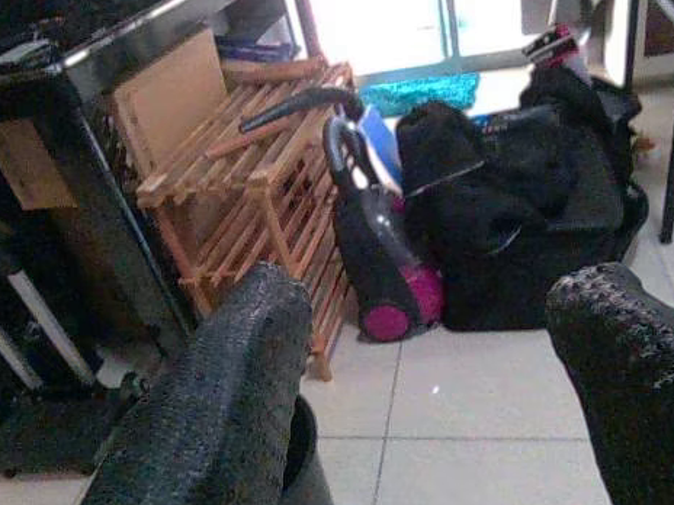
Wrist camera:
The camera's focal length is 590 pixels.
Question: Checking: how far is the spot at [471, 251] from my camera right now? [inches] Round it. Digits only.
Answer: 39

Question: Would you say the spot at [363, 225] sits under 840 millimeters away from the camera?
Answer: No.

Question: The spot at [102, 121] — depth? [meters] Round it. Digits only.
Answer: 0.91

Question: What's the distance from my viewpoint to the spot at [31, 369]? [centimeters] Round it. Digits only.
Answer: 112

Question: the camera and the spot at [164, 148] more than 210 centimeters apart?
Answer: No.

